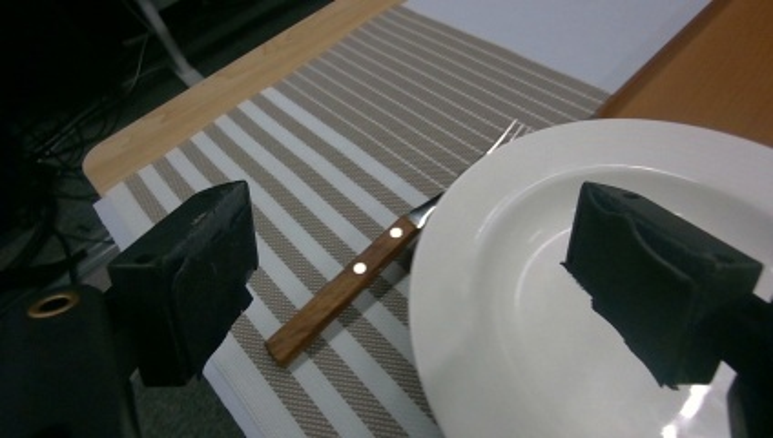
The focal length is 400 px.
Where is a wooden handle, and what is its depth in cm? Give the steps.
Location: (299, 333)
Endpoints: (273, 357), (410, 220)
Apparent size = sqrt((410 - 273)**2 + (357 - 220)**2) = 194 px
Actual size ~ 9.7 cm
Distance = focal length * actual size / apparent size = 400 * 9.7 / 194 = 20.0 cm
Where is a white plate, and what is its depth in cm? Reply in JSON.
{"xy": [533, 371], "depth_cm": 17.3}
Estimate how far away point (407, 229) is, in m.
0.213
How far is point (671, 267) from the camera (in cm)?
7.0
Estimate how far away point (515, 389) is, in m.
0.162
